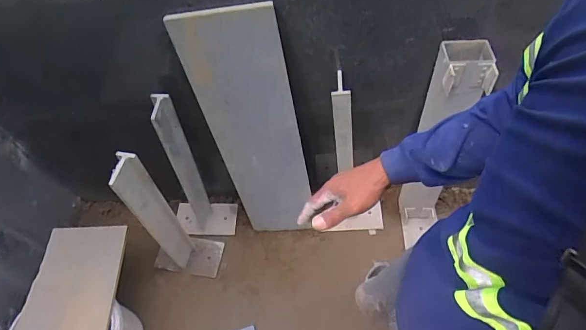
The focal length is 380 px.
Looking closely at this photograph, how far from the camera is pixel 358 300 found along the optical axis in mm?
1290

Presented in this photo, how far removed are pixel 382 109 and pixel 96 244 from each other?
98.9 cm

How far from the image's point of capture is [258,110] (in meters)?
1.081

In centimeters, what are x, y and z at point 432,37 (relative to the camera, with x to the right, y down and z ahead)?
(35.3, -32.4, 94.9)

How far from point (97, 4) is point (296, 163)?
0.704 m

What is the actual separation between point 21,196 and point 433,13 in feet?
4.623

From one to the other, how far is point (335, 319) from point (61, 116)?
1.129 meters

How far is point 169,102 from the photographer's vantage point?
3.491 feet

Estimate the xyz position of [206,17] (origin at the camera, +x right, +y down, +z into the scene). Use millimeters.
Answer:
(-199, -339, 861)

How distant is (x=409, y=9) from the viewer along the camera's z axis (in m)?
0.879

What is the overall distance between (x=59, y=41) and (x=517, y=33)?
1.151m

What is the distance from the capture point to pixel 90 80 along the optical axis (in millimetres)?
1084

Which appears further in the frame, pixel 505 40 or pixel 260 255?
pixel 260 255

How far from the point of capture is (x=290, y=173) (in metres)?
1.285

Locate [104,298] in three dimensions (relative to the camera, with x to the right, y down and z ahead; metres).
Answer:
(-0.563, 0.398, 1.170)

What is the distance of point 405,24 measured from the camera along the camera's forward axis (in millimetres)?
908

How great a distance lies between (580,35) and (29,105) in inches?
51.73

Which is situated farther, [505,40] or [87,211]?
[87,211]

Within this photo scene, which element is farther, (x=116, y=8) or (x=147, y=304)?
(x=147, y=304)

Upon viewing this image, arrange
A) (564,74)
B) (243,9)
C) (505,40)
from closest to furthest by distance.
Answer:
(564,74)
(243,9)
(505,40)

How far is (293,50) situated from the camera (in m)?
0.962

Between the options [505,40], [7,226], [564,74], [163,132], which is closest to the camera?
[564,74]

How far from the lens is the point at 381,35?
93.3cm
